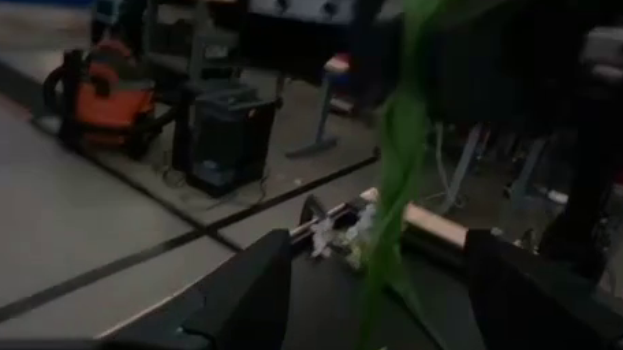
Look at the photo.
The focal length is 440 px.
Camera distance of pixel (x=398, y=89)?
3.8 in or so.
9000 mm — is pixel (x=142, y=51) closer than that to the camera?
Yes
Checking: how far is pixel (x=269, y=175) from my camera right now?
Roughly 119.2 in from the viewpoint.
